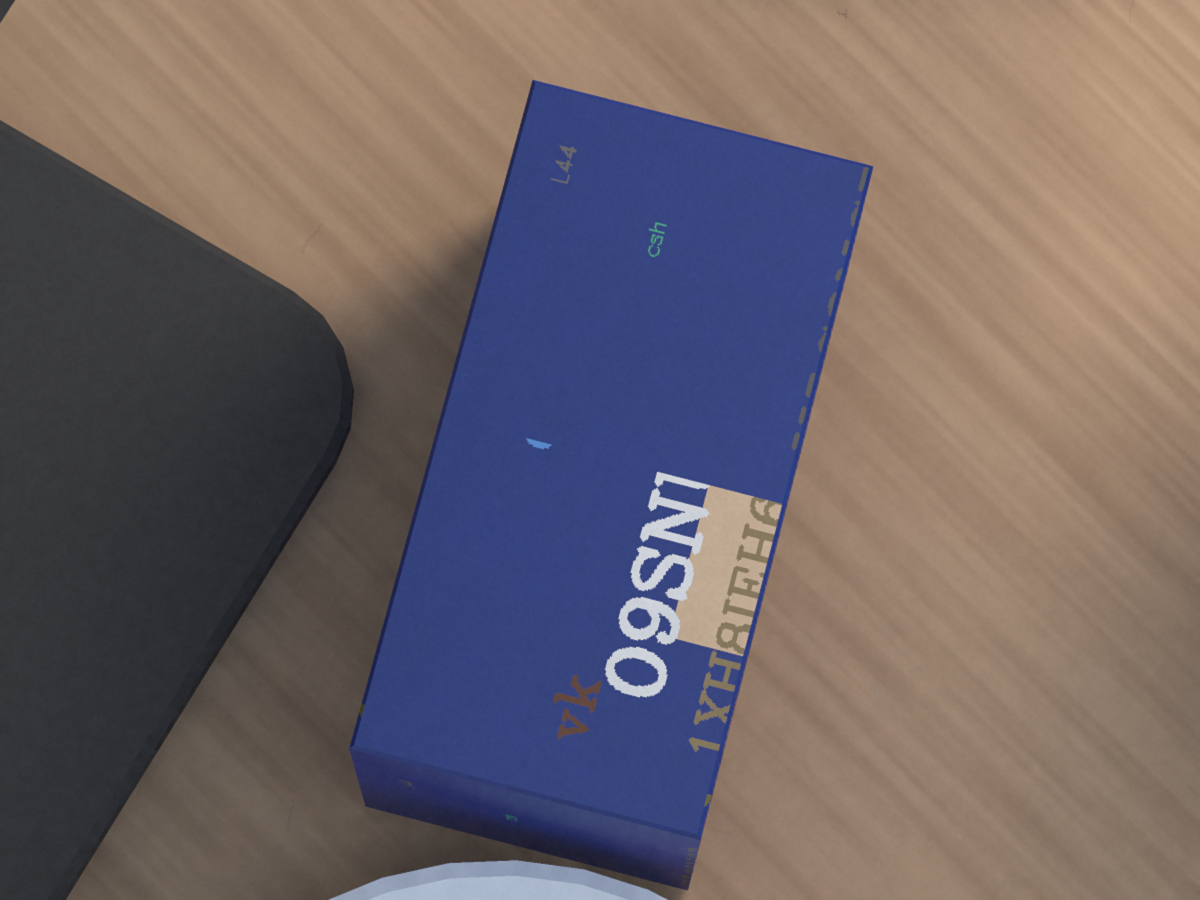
the box at (607,484) depth estimate: 0.909 meters
pixel (693,158) observed depth: 0.922 meters
distance from the box at (607,484) to pixel (585,187): 0.058 meters
pixel (997,45) distance to camera: 1.012 meters
